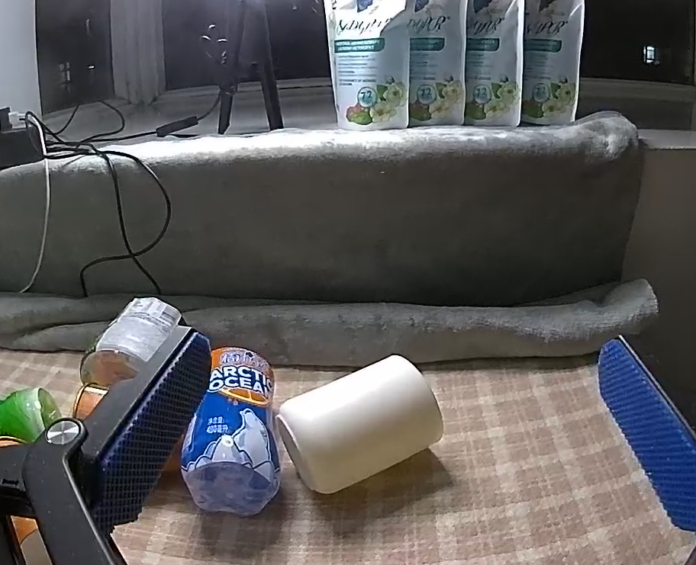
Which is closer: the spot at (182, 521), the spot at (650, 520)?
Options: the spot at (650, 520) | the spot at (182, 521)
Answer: the spot at (650, 520)
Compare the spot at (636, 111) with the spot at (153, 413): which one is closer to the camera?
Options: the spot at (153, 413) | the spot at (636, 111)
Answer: the spot at (153, 413)
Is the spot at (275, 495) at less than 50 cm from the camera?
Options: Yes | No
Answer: Yes
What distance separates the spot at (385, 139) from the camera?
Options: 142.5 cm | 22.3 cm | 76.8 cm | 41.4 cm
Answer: 41.4 cm
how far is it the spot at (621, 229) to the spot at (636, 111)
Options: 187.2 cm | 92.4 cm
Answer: 92.4 cm
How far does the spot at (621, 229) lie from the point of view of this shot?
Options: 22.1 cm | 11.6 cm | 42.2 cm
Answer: 42.2 cm
